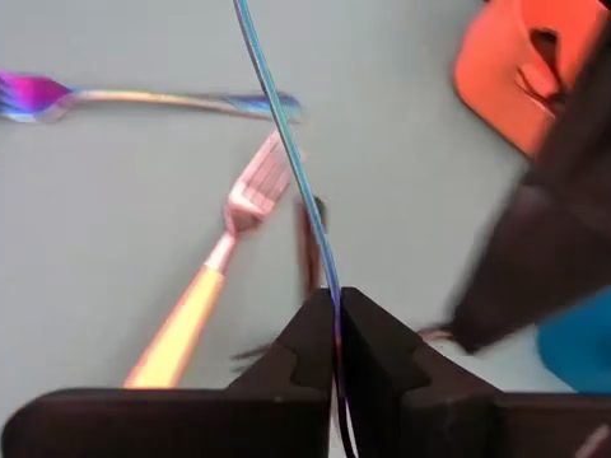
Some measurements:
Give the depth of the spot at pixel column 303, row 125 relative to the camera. 27.8 cm
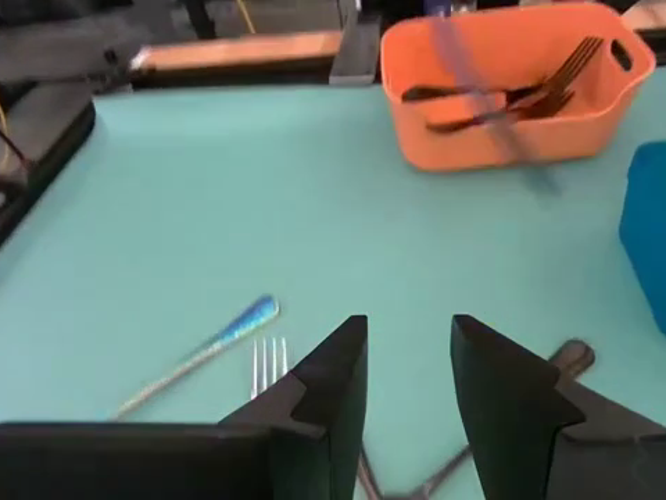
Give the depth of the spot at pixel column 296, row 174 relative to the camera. 42.3 cm
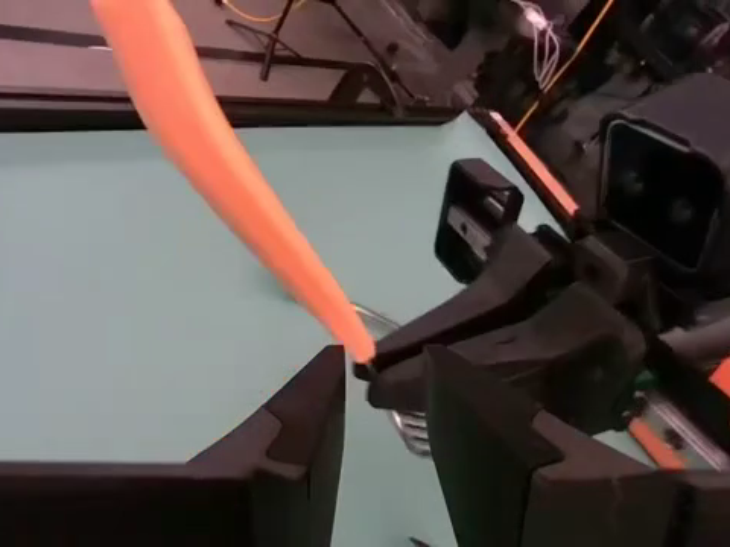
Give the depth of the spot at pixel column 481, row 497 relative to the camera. 7.4 cm
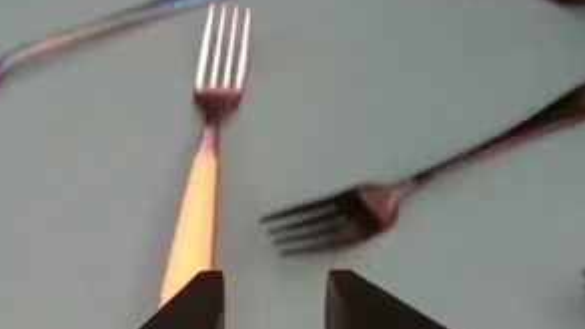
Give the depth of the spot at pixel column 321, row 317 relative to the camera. 25.7 cm
